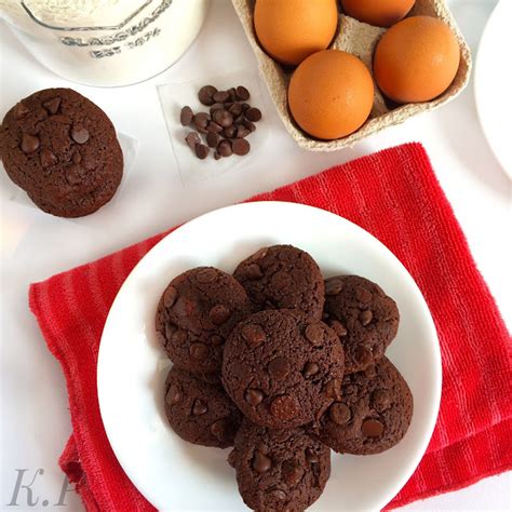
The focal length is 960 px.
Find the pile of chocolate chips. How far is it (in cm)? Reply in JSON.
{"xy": [221, 122], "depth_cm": 54.8}
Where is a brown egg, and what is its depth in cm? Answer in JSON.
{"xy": [331, 94], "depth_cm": 49.5}
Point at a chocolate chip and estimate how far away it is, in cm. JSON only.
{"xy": [284, 407], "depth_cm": 45.0}
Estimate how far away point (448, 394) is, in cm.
53.0
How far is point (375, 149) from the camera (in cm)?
56.3
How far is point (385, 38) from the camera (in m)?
0.52
